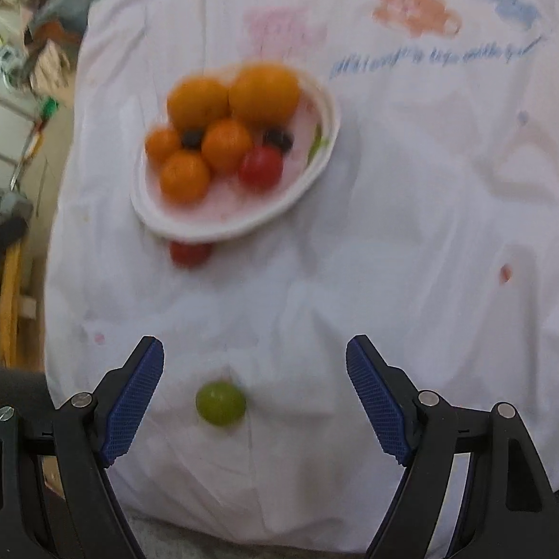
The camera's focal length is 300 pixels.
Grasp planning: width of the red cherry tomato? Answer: Approximately 1.2 inches.
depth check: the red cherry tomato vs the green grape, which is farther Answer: The red cherry tomato.
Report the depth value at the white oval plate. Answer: Approximately 7.5 inches.
